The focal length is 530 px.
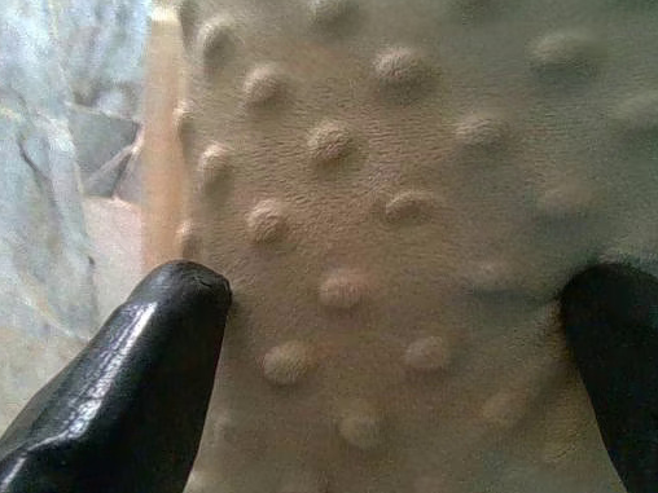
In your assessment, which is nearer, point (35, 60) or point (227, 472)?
point (227, 472)

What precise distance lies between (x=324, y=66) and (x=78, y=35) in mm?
712

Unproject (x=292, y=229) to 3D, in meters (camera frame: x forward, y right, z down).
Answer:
(0.100, -0.007, -0.003)

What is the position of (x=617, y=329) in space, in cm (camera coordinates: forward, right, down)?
(7.6, 4.3, 1.3)

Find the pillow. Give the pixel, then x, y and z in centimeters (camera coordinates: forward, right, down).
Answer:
(437, 212), at (9.3, 1.9, -0.6)

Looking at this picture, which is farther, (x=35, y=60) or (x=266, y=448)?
(x=35, y=60)

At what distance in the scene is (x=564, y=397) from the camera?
3.66 inches

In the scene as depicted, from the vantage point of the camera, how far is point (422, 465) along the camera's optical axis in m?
0.10

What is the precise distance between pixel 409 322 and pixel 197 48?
7.1 centimetres

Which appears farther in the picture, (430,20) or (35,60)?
(35,60)

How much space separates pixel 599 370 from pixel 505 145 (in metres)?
0.04

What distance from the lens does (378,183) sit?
9.6 centimetres

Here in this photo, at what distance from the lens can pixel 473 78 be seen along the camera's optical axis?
91 millimetres

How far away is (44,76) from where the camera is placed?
68.3cm

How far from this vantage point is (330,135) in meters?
0.10

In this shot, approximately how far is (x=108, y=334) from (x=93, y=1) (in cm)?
76.2

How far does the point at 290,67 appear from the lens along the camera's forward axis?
0.10 meters

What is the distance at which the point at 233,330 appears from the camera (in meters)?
0.10
